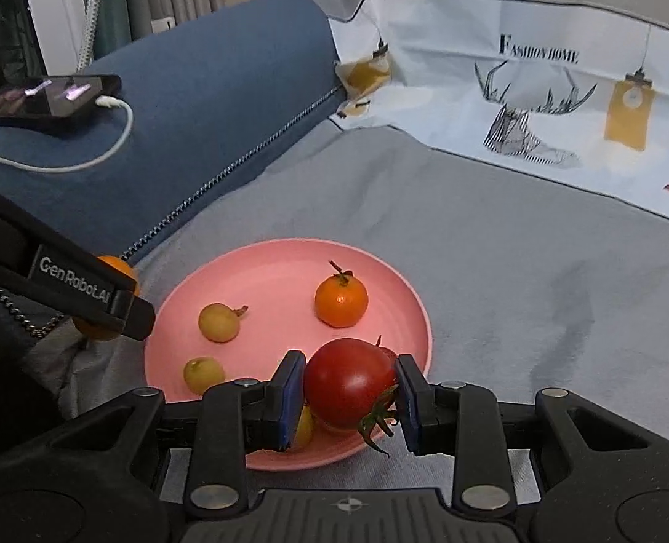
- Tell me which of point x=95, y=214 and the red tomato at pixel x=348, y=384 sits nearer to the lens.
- the red tomato at pixel x=348, y=384
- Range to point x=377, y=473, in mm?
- 256mm
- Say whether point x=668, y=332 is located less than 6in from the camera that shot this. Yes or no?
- no
